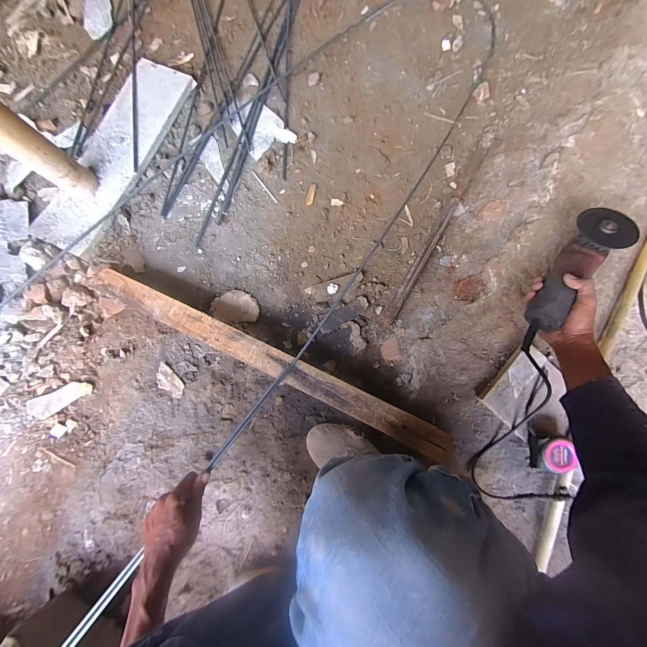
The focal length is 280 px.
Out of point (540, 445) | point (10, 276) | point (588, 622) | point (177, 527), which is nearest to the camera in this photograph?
point (588, 622)

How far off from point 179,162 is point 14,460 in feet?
2.44

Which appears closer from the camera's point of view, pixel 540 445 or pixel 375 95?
pixel 540 445

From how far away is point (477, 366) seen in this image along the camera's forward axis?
56.8cm

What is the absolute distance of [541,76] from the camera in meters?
0.70

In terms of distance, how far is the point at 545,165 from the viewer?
62.9 centimetres

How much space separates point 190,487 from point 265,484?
185mm

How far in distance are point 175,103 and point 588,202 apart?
1.00 m

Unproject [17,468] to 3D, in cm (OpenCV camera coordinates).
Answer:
(-62.6, 29.8, 57.2)

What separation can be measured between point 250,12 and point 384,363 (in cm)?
99.4

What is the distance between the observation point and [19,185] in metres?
0.68

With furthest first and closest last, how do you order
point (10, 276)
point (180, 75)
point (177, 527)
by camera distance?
point (180, 75) > point (10, 276) > point (177, 527)

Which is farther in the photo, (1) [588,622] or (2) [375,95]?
(2) [375,95]

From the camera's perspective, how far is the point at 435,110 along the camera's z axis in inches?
28.31

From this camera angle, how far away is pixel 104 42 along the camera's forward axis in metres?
0.73

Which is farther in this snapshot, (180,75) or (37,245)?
(180,75)

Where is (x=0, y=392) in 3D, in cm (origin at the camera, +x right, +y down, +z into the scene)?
(-68.2, 14.7, 59.1)

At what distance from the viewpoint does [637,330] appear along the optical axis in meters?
0.60

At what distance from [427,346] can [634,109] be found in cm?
72.6

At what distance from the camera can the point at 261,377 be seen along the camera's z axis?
635mm

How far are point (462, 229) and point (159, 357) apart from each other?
762 mm

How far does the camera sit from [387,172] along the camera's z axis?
71.4cm

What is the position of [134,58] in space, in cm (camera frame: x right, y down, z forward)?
(-48.9, -68.5, 72.3)
